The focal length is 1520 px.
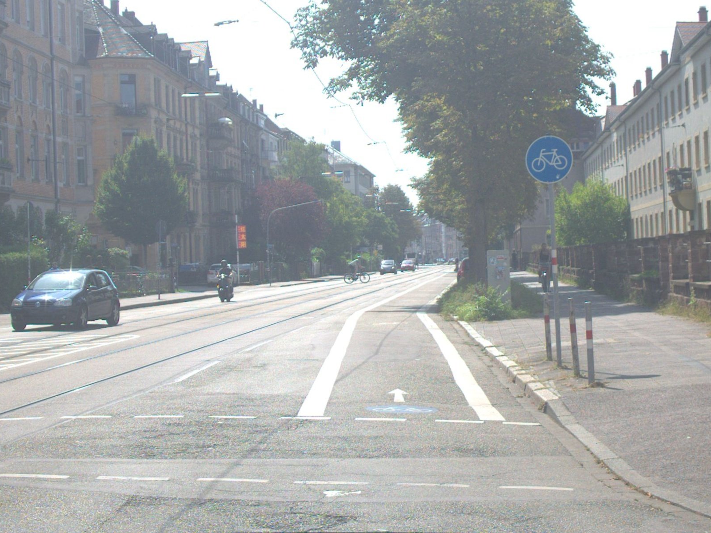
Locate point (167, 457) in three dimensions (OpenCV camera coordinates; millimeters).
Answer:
(-1475, 1487, 11933)

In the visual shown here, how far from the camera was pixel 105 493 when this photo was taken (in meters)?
10.1

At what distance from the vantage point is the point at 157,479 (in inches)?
423

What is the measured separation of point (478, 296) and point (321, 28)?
14.6 metres

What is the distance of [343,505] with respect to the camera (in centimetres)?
965

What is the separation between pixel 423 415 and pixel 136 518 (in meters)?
6.06

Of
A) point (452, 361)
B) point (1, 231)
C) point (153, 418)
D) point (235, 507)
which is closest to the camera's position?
point (235, 507)

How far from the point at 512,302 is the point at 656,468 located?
2235cm

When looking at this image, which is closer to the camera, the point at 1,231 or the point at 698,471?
the point at 698,471

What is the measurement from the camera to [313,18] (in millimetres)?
49258

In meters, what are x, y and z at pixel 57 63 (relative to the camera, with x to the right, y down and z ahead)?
(-15.38, -10.42, 78.39)

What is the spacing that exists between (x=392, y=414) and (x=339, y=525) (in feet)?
19.8

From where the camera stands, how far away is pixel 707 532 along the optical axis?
348 inches

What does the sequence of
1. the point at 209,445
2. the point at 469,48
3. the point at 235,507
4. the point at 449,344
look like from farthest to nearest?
the point at 469,48
the point at 449,344
the point at 209,445
the point at 235,507

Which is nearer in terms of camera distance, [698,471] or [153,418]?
[698,471]

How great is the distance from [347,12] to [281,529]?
138ft

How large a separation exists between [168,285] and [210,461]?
209 ft

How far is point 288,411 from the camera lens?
1529 centimetres

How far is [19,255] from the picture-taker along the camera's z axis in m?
51.4

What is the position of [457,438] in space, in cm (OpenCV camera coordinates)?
(88, 148, 1318)

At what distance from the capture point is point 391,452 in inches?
481

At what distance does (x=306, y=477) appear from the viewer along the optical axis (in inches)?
428

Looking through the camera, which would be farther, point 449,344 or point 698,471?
point 449,344
